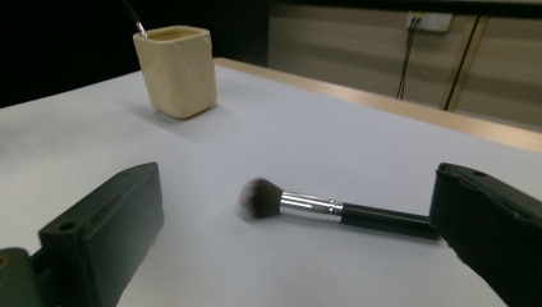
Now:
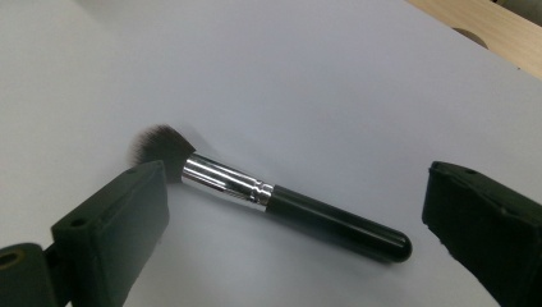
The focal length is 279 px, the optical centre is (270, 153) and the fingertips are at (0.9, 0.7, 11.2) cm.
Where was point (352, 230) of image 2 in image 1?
[405, 221]
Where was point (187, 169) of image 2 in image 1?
[283, 201]
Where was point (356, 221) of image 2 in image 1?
[408, 216]
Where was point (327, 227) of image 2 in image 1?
[387, 221]
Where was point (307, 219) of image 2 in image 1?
[371, 218]
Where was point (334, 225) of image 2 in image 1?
[391, 220]
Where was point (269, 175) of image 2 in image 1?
[338, 196]
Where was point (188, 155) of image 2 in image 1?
[281, 193]
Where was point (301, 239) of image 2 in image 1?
[370, 237]
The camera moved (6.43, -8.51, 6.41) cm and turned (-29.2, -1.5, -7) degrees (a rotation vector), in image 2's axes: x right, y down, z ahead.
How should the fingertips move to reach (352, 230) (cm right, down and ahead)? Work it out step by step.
Same point in image 1: (405, 221)
Lens distortion: small
Corrected for the turn = (405, 221) rotated by (29.2, 1.5, 7) degrees = (413, 93)
Disparity in y = 93 - 230 = -137 px
Pixels from centre = 93 - 153 = -60 px
Depth = (focal length * move down - pixels from centre * move ahead) / disparity = (279 * (-8.51) - (-60) * 6.41) / (-137) = (-2374.29 - (-384.6)) / (-137) = -1989.69 / (-137) = 14.5 cm
Right of the camera = (x - centre x) * depth / focal length = (352 - 270) * 14.5 / 279 = 4.3 cm
Down from the camera = (y - centre y) * depth / focal length = (230 - 153) * 14.5 / 279 = 4.0 cm
Offset = (right, down, depth) - fingertips = (4.3, 4.0, 14.5) - (0.9, 0.7, 11.2) = (3.4, 3.3, 3.3) cm
Between the fingers? no
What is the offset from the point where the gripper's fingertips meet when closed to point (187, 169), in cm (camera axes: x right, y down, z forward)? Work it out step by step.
Same point in image 1: (283, 201)
Lens distortion: small
Corrected for the turn = (283, 201) rotated by (29.2, 1.5, 7) degrees = (294, 57)
Disparity in y = 57 - 169 = -112 px
Pixels from centre = 57 - 153 = -96 px
Depth = (focal length * move down - pixels from centre * move ahead) / disparity = (279 * (-8.51) - (-96) * 6.41) / (-112) = (-2374.29 - (-615.36)) / (-112) = -1758.93 / (-112) = 15.7 cm
Right of the camera = (x - centre x) * depth / focal length = (187 - 270) * 15.7 / 279 = -4.7 cm
Down from the camera = (y - centre y) * depth / focal length = (169 - 153) * 15.7 / 279 = 0.9 cm
Offset = (right, down, depth) - fingertips = (-4.7, 0.9, 15.7) - (0.9, 0.7, 11.2) = (-5.6, 0.2, 4.5) cm
Between the fingers? no
